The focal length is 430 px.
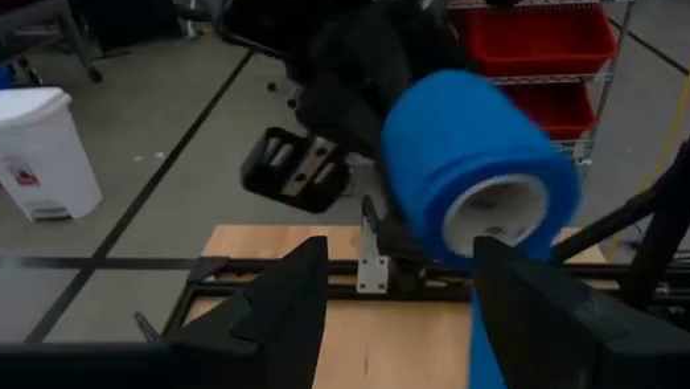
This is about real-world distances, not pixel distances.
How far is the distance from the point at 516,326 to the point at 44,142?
226.7 centimetres

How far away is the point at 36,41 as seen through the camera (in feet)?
10.70

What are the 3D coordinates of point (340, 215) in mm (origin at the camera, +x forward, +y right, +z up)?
(2053, -19, -96)

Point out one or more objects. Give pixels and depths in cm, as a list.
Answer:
- roll (479, 185): 11.2 cm

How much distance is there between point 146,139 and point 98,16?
5.790 ft

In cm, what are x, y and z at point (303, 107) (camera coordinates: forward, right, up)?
(19.6, -1.9, 4.0)

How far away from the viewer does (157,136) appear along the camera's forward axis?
277.8 cm

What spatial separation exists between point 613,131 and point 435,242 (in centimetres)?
288.1

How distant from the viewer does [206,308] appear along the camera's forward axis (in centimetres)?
72.0

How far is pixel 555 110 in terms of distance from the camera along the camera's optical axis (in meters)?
1.98

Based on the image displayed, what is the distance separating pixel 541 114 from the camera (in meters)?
1.98

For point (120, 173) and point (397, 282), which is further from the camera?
point (120, 173)

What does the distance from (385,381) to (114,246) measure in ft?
5.78

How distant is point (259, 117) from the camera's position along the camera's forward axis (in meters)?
2.93

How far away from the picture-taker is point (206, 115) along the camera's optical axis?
2988 millimetres

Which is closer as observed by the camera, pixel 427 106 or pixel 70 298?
pixel 427 106

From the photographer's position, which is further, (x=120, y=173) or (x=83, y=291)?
(x=120, y=173)

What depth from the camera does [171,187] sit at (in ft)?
7.63
